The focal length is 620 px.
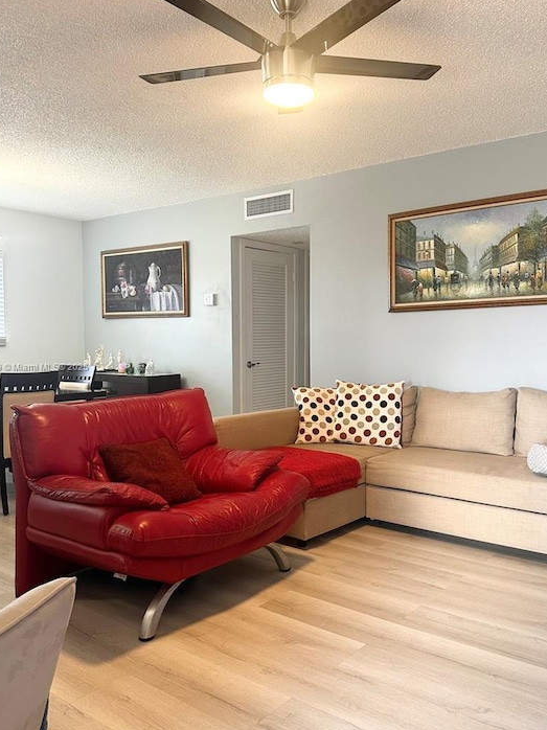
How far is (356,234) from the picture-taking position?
4937mm

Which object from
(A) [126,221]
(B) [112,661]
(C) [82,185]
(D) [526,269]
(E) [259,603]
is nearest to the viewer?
(B) [112,661]

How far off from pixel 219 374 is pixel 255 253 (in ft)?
4.10

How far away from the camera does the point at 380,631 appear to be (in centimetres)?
251

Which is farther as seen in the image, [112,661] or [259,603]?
[259,603]

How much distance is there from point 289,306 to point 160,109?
3337 mm

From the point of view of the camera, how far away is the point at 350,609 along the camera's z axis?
2.72 metres

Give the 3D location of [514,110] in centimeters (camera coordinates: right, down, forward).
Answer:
(139, -148, 357)

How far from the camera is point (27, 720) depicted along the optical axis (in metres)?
1.33

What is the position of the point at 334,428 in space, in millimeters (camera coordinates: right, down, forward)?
(431, 449, 4388)

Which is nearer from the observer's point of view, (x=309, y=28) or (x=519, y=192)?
(x=309, y=28)

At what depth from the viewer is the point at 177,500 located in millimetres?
2851

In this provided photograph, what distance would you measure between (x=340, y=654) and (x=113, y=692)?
83 cm

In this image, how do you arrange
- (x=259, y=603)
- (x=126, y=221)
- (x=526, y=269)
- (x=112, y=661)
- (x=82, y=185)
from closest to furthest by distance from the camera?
1. (x=112, y=661)
2. (x=259, y=603)
3. (x=526, y=269)
4. (x=82, y=185)
5. (x=126, y=221)

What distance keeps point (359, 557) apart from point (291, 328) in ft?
12.0

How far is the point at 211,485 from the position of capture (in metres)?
3.10

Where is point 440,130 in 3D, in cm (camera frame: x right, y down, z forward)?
(107, -150, 394)

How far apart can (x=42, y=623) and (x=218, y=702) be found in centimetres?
102

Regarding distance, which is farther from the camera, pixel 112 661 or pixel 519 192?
pixel 519 192

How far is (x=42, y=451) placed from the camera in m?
2.76

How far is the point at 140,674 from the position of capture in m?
2.22

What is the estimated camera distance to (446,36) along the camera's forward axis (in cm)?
268

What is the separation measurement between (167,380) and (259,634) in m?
3.85
